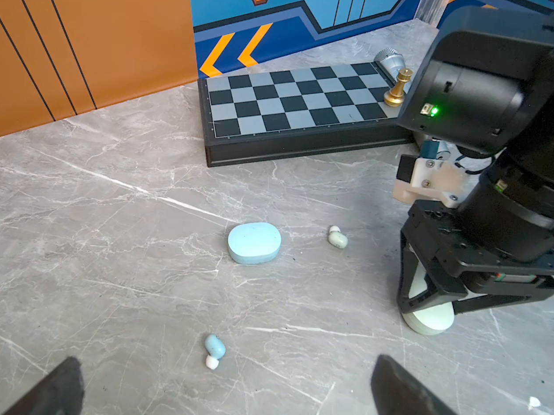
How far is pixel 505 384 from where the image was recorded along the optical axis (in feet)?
0.999

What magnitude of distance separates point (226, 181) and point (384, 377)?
0.338 metres

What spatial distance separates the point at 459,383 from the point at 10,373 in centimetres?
41.3

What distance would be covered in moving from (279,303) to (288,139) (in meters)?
0.213

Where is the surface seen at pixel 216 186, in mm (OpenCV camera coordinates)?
(-86, -27, 399)

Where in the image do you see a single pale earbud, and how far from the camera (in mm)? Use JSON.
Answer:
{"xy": [336, 236], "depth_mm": 358}

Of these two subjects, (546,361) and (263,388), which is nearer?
(263,388)

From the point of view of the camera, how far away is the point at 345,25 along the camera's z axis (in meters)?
0.694

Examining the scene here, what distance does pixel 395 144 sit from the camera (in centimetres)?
48.1

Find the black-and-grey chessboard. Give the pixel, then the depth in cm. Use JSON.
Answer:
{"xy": [296, 96], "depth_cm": 47.0}

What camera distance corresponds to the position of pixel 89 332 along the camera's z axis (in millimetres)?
273

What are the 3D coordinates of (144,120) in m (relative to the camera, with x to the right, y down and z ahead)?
(-0.222, -0.136, 0.464)

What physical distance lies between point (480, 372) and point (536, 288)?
0.100 m

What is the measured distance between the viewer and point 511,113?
0.191 meters

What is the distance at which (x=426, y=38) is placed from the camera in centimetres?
70.4

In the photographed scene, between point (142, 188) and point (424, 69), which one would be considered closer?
point (424, 69)

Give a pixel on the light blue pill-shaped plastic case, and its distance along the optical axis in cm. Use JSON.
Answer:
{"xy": [254, 243], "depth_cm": 32.6}

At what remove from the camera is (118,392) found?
0.250 m

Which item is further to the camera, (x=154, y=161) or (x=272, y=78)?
(x=272, y=78)

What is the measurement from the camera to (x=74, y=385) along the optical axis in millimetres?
81
